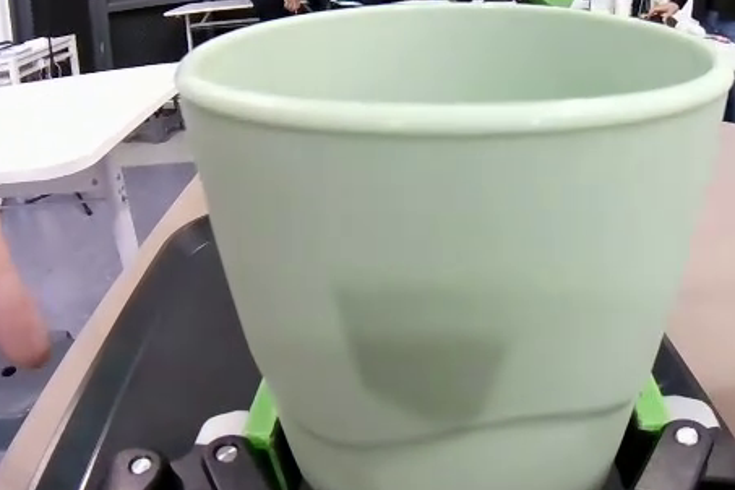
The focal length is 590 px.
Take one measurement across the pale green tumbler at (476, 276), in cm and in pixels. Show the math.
Physical size ≈ 6.3 cm
Edge pixels: (227, 276), (680, 276)
Size in pixels = 680 − 227 = 453 px
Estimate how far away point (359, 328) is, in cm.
6.7
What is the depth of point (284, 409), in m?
0.088
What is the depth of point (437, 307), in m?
0.064
